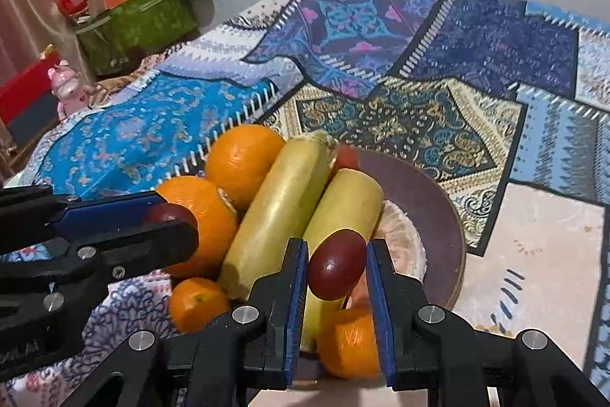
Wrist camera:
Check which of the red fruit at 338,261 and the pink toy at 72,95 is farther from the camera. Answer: the pink toy
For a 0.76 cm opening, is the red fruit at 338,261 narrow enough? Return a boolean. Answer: false
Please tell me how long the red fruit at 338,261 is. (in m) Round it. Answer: 0.03 m
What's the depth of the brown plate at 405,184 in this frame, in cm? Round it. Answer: 25 cm
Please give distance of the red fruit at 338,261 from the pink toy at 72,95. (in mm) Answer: 964 mm
